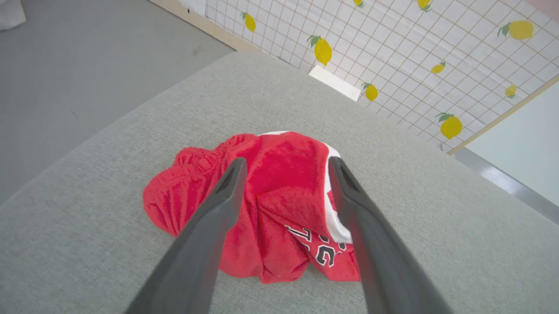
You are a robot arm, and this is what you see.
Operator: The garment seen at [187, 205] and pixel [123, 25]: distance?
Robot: approx 45.8 inches
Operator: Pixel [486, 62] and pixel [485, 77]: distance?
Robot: approx 2.1 inches
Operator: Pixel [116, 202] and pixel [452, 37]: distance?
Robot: approx 37.0 inches
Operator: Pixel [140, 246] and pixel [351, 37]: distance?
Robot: approx 34.5 inches
